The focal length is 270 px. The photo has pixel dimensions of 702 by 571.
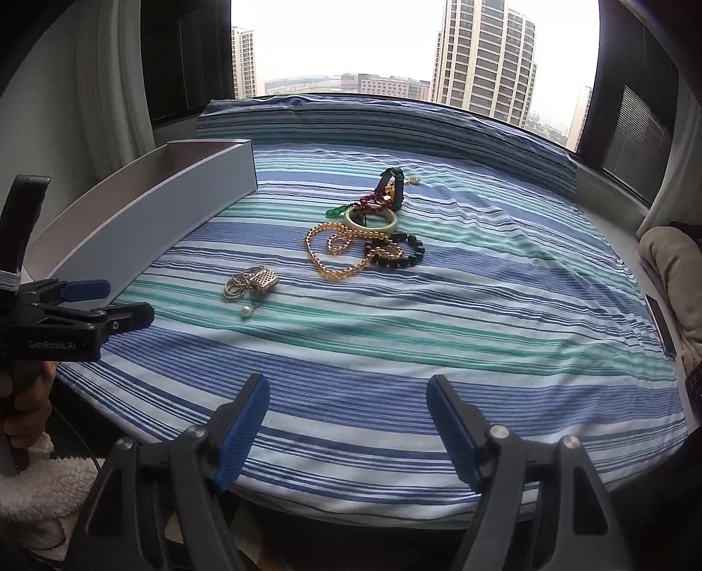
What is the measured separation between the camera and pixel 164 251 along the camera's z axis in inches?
13.26

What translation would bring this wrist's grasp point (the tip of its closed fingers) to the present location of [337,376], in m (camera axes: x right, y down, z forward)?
(-0.009, 0.028, 0.102)

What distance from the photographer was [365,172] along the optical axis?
20.26 inches

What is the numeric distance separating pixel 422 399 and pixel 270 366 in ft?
0.456

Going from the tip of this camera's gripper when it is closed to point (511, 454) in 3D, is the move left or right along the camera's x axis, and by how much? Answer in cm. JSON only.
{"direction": "right", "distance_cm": 4.9}

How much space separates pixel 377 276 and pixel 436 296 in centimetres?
7.3

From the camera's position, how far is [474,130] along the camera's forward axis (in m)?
0.560

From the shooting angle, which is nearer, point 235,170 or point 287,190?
point 235,170

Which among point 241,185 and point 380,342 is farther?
point 241,185

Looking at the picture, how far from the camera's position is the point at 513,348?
0.250 meters

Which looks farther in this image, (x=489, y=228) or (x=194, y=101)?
(x=194, y=101)

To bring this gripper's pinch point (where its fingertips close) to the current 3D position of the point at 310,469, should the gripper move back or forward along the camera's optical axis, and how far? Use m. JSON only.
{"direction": "forward", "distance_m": 0.047}

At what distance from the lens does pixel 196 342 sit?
0.244 m

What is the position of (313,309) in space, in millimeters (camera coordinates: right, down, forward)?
(-34, 7, 280)

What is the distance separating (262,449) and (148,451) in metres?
0.140

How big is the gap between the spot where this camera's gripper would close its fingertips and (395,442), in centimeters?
10.5

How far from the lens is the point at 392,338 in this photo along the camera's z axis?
25.8 cm

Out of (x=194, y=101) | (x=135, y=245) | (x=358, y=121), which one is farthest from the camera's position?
(x=194, y=101)

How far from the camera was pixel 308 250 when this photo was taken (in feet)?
1.113

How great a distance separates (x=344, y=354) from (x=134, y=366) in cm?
23.0

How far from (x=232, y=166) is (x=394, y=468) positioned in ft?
1.540

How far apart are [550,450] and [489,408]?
16.6cm

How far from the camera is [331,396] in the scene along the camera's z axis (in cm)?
21.8

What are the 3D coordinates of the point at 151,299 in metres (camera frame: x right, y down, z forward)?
(-0.249, -0.004, 0.279)

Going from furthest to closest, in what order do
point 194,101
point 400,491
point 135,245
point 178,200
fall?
point 194,101, point 178,200, point 135,245, point 400,491

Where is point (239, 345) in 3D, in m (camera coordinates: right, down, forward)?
(-0.105, 0.041, 0.246)

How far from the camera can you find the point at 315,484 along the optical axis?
169 millimetres
